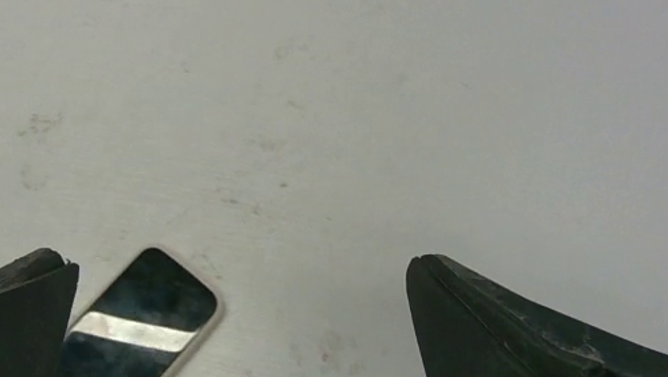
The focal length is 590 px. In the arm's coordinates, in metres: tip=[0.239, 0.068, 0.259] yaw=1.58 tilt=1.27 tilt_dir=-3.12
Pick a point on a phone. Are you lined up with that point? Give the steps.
Phone: at (145, 323)
Spot straight below the gripper: (252, 369)
Offset right in the picture ~ -0.073 m
Offset up in the picture ~ 0.030 m
Picture right, in the arm's axes = (cos(yaw), sin(yaw)) = (cos(1.58), sin(1.58)) = (-0.009, 1.000)
Picture up, in the arm's axes = (-sin(yaw), cos(yaw)) = (-1.000, -0.009)
Move = offset right * picture right + offset up * picture up = -0.073 * (-0.009, 1.000) + 0.030 * (-1.000, -0.009) = (-0.029, -0.073) m
Target = tip + move = (0.239, 0.068) + (-0.029, -0.073) = (0.210, -0.005) m
Distance to move = sqrt((-0.029)**2 + (-0.073)**2) = 0.079 m
Lined up (within 0.02 m)? 0.079 >= 0.02, so no
